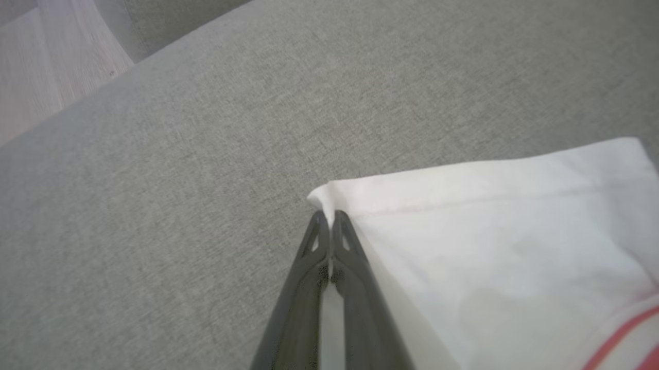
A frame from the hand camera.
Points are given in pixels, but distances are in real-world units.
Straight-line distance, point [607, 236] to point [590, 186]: 2.0 centimetres.
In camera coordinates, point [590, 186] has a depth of 9.6 centimetres.
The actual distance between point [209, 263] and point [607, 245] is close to 15.2 centimetres.
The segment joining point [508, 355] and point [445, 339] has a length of 2.1 centimetres.
